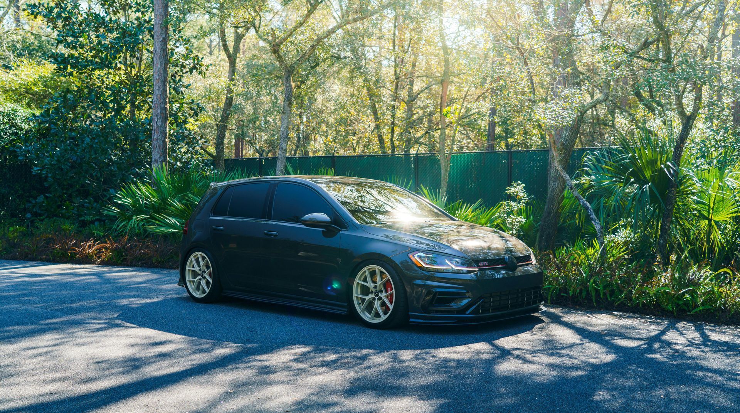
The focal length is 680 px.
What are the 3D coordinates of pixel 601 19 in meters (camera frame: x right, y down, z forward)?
(5.26, -4.25, 15.33)

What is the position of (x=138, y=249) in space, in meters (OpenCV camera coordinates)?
(-4.57, 0.85, 13.35)

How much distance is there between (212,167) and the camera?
62.7ft

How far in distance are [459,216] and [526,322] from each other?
455 cm

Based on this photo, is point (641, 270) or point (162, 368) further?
point (641, 270)

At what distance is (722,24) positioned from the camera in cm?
1496

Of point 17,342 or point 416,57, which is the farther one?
point 416,57

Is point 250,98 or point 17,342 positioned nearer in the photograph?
point 17,342

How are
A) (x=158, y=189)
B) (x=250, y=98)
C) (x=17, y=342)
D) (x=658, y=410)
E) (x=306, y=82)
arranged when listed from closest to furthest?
(x=658, y=410) < (x=17, y=342) < (x=158, y=189) < (x=306, y=82) < (x=250, y=98)

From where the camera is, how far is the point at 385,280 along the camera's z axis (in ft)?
22.4

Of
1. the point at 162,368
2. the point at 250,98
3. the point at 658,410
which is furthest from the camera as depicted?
the point at 250,98

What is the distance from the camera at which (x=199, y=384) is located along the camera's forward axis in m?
5.01

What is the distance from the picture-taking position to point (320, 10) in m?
27.0

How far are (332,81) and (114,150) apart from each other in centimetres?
1704

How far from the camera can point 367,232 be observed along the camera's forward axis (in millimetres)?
7047

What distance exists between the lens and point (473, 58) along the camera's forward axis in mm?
17969

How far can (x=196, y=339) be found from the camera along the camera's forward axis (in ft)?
21.4

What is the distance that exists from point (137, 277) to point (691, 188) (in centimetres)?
868

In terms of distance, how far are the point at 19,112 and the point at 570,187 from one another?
15571mm

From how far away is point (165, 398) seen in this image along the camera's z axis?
467 centimetres

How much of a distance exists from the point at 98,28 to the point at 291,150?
26224mm

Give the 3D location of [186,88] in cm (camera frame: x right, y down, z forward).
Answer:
(-507, -327, 1866)

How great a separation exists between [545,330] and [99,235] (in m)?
11.5
